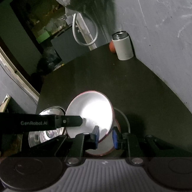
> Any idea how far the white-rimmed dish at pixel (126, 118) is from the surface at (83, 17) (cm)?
The white-rimmed dish at pixel (126, 118) and the surface at (83, 17) sit about 77.8 cm from each other.
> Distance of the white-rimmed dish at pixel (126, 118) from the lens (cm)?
The camera's distance to the white-rimmed dish at pixel (126, 118) comes out to 24.6 cm.
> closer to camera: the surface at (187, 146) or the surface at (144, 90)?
Out of the surface at (187, 146) and the surface at (144, 90), closest to the camera is the surface at (187, 146).
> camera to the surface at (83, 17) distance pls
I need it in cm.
The surface at (83, 17) lies at roughly 66.3 cm from the camera.
